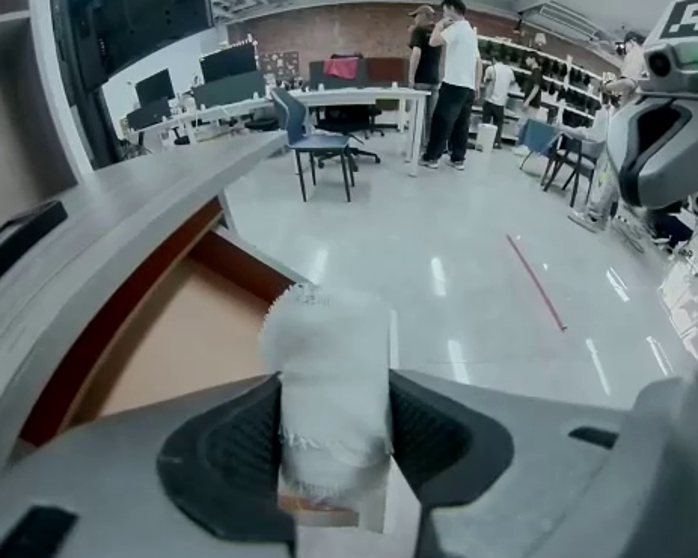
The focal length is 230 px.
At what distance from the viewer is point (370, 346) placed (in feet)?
0.27

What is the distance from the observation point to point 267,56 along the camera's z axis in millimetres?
1361

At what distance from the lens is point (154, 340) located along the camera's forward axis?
0.14 meters

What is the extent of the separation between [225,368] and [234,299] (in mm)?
70

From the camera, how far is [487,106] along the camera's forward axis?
2737mm

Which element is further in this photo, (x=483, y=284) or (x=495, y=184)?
(x=495, y=184)

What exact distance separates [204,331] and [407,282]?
0.97 meters

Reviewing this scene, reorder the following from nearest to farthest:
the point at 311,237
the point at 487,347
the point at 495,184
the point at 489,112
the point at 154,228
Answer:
the point at 154,228 < the point at 487,347 < the point at 311,237 < the point at 495,184 < the point at 489,112

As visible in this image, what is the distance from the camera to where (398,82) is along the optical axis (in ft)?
4.55

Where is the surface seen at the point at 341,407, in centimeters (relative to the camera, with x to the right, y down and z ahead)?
(-0.2, 4.4, 7.3)

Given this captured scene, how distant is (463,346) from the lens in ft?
2.71

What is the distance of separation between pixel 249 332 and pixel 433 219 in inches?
58.13

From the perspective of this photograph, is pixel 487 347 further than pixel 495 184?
No

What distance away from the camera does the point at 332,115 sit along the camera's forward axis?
75.58 inches

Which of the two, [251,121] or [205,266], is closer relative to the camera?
[205,266]

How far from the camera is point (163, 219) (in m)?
0.07

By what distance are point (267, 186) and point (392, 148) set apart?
5.719ft

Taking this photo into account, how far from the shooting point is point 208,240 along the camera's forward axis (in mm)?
185

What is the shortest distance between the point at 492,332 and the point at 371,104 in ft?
6.82

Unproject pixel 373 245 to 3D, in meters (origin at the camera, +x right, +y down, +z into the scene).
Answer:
(0.137, -0.190, 1.268)

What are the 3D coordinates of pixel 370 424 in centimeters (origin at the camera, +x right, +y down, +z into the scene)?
(0.8, 5.1, 7.3)

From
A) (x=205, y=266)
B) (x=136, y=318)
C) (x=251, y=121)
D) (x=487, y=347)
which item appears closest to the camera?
(x=136, y=318)

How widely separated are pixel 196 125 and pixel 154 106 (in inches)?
23.56
